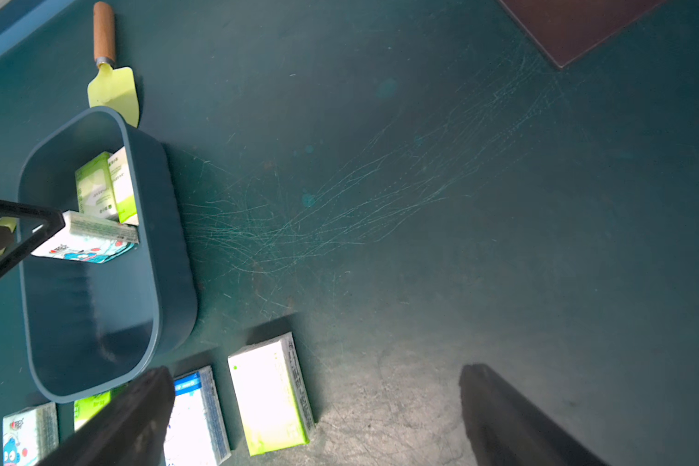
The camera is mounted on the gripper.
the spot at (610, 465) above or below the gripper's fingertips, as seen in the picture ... below
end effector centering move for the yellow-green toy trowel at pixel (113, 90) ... 0.25 meters left, then 0.04 meters up
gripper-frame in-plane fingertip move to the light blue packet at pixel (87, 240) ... 0.22 meters left, then 0.07 meters down
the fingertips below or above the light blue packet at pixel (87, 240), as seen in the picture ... below
